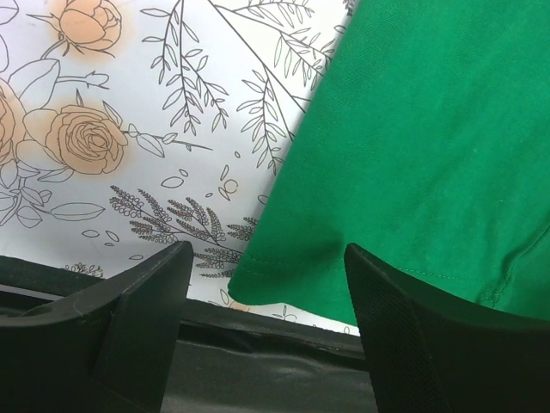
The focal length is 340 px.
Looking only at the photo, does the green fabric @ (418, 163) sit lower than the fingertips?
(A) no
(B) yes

A

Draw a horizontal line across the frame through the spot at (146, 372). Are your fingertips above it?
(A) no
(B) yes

B

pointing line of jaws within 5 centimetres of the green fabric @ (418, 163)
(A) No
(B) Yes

A

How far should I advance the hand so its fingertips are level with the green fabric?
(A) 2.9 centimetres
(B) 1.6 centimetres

A

